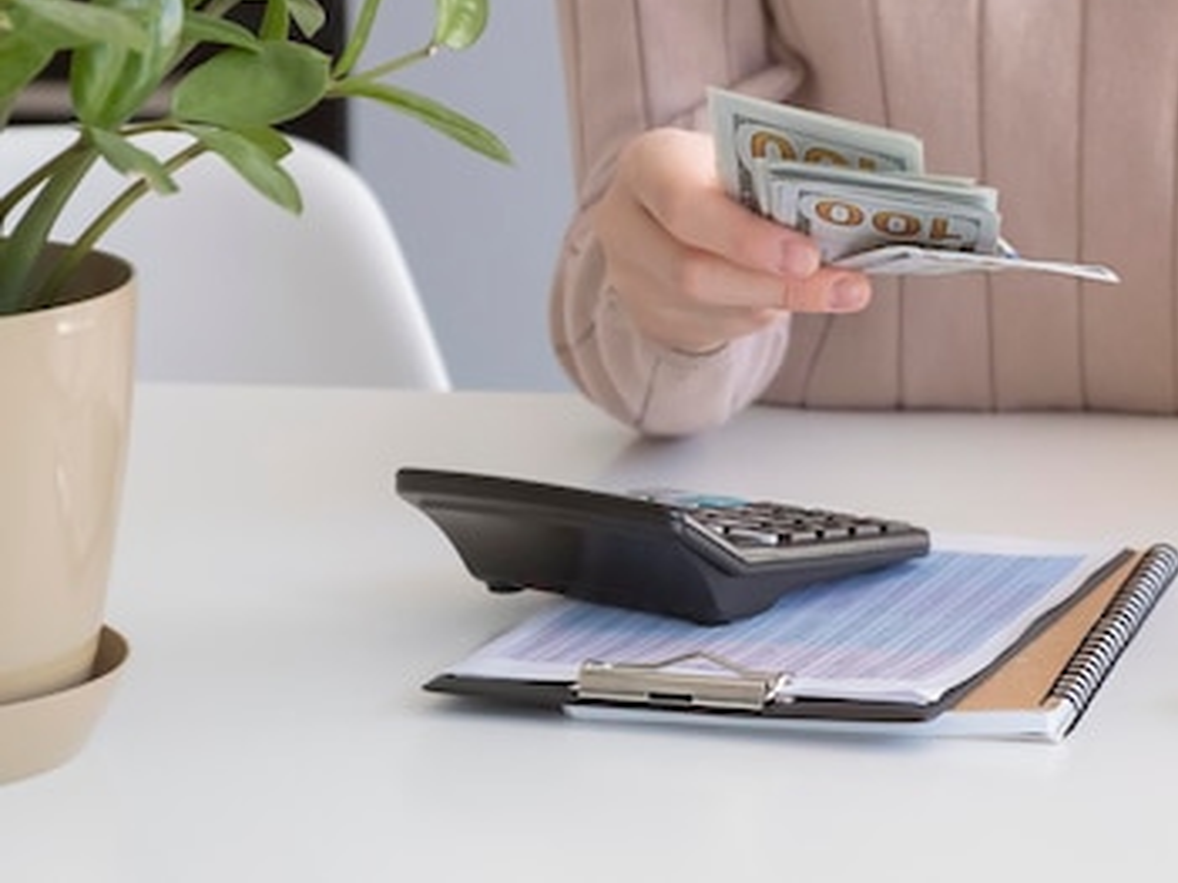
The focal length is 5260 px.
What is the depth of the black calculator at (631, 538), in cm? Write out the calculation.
Edges: (395, 491), (932, 544)
Actual size ≈ 21.2 cm
Size in pixels = √((932 − 395)² + (544 − 491)²) = 540 px
Depth = focal length × actual size / size in pixels = 5260 × 21.2 / 540 = 206.5 cm
